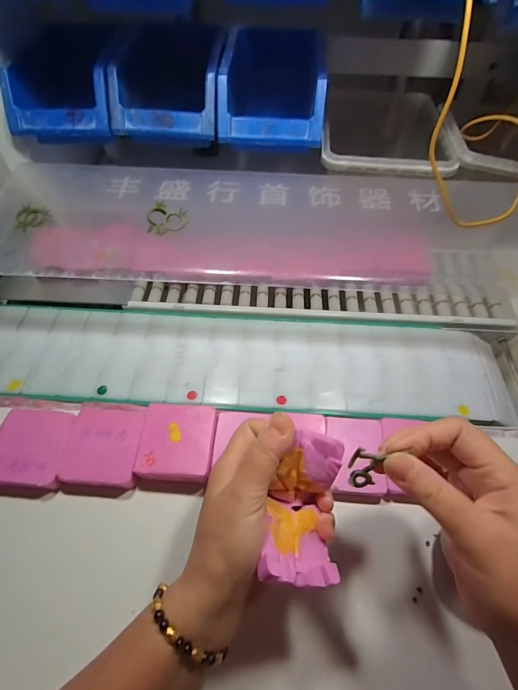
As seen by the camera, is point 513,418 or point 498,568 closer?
point 498,568

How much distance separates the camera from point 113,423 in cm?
34.0

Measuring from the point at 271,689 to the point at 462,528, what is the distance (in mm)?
201

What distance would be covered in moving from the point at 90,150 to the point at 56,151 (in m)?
0.071

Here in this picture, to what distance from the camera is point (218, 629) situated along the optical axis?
21.1 centimetres

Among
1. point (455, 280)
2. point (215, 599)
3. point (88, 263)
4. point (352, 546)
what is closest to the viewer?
point (215, 599)

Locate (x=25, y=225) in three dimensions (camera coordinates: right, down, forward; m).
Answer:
(-0.244, -0.125, 0.366)

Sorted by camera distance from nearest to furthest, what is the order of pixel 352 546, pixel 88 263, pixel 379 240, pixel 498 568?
1. pixel 498 568
2. pixel 352 546
3. pixel 88 263
4. pixel 379 240

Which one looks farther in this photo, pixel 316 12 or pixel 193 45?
pixel 316 12

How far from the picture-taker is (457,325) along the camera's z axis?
1.432 ft

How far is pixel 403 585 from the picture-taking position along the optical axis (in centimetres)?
28.7

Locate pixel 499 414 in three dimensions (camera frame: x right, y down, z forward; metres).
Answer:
(0.255, 0.073, 0.372)

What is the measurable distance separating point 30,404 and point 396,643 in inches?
15.59

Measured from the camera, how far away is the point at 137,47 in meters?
0.440

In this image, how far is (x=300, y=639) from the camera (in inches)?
10.69

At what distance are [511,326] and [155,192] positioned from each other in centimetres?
45.7

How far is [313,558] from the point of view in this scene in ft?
0.748

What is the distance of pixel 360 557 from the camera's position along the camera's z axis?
29.6 cm

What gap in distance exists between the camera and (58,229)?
0.370 meters

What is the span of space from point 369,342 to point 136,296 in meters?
0.295

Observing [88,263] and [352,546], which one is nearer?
[352,546]

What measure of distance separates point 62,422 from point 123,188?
0.267 meters

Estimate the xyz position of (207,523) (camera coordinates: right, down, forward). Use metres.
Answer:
(-0.033, 0.114, 0.225)
